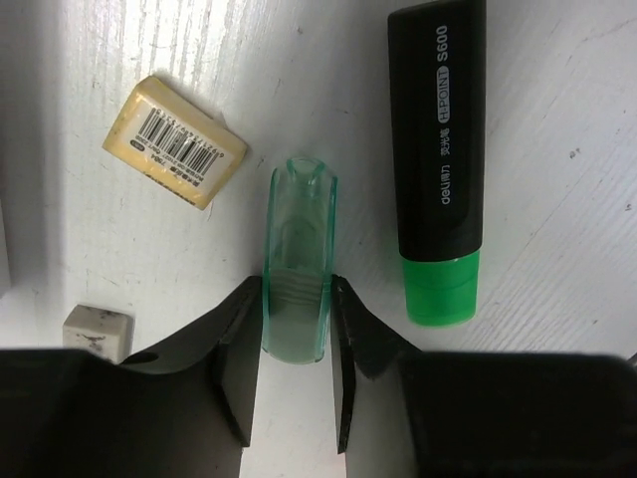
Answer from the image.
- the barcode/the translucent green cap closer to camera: barcode
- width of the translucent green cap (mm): 23
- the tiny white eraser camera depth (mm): 146
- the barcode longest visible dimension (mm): 20
